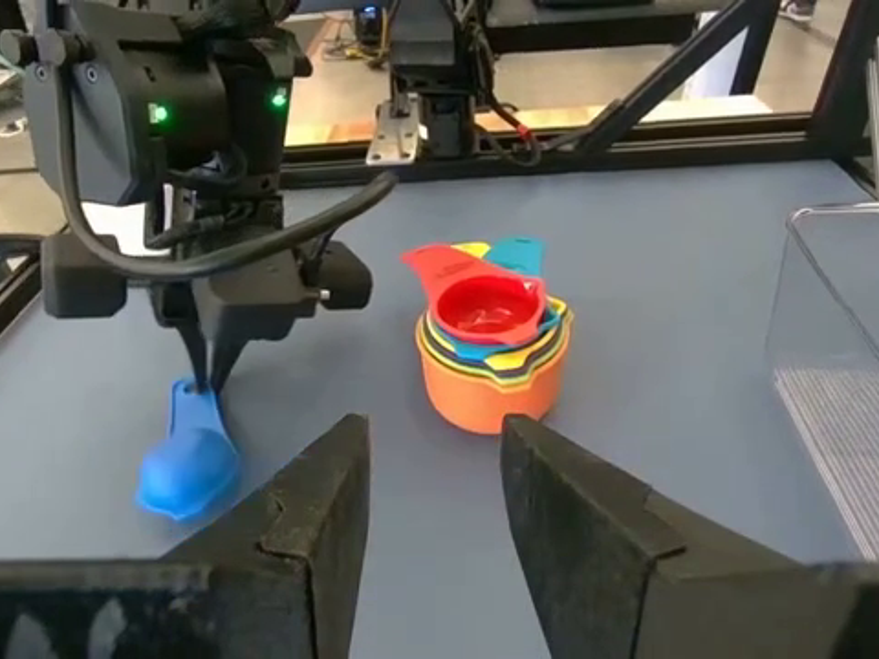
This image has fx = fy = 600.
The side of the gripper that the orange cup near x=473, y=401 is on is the right.
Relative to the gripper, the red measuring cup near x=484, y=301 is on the right.
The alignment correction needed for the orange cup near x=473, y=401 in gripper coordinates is 4 centimetres to the right and 9 centimetres down.
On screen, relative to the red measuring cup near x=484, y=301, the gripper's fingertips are lower.
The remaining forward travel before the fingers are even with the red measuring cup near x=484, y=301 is 24 centimetres.
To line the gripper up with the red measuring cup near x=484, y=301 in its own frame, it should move 5 centimetres to the right and 5 centimetres down.
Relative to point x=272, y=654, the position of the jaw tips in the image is higher.
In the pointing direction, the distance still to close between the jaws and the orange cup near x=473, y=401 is 19 centimetres.
